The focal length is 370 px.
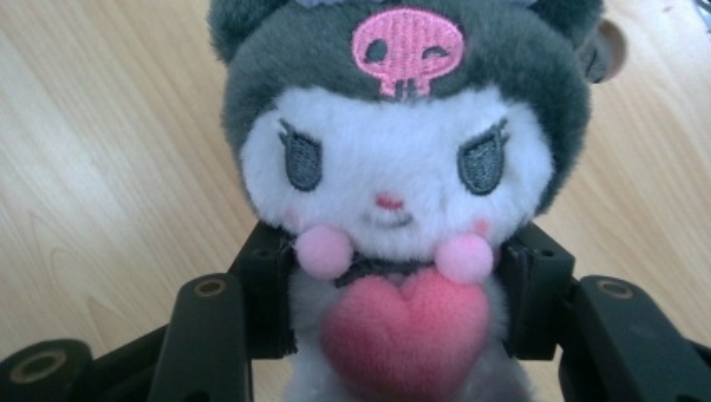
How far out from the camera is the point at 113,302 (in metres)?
0.260

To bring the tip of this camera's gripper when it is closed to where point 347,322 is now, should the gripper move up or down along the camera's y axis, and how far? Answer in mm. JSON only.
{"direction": "down", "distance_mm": 17}

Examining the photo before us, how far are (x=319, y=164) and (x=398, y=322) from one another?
3.4 cm

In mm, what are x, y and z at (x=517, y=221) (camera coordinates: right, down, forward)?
(34, 4, 76)

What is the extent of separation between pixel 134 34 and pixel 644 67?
377 millimetres

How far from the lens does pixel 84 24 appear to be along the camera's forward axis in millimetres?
253

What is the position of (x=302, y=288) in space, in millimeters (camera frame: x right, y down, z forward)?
(-11, 19, 78)

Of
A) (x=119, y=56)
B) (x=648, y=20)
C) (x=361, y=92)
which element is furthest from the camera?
(x=648, y=20)

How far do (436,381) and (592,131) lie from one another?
0.279 meters

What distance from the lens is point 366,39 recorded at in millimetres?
65

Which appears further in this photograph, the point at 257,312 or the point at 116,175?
the point at 116,175

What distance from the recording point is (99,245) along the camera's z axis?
25.8 centimetres

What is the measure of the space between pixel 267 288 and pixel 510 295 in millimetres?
51

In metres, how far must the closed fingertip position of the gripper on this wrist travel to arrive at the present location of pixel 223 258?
0.186

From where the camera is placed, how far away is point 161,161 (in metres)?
0.259

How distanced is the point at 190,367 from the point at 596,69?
1.079ft

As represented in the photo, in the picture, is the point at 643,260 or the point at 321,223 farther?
the point at 643,260

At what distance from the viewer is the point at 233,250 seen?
0.263 m

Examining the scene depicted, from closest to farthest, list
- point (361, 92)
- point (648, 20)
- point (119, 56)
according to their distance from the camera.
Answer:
1. point (361, 92)
2. point (119, 56)
3. point (648, 20)

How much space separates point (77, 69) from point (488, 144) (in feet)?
0.980

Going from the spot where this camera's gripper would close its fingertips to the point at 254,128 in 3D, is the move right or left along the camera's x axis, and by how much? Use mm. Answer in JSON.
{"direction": "left", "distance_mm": 29}

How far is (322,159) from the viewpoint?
71mm

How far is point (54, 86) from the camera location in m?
0.253

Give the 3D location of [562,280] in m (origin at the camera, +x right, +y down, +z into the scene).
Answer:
(0.042, 0.016, 0.073)

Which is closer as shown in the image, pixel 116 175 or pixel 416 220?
pixel 416 220

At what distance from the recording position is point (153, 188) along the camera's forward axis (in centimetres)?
25.9

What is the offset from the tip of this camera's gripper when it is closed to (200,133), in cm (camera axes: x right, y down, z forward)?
(-11.9, -5.5, 14.7)
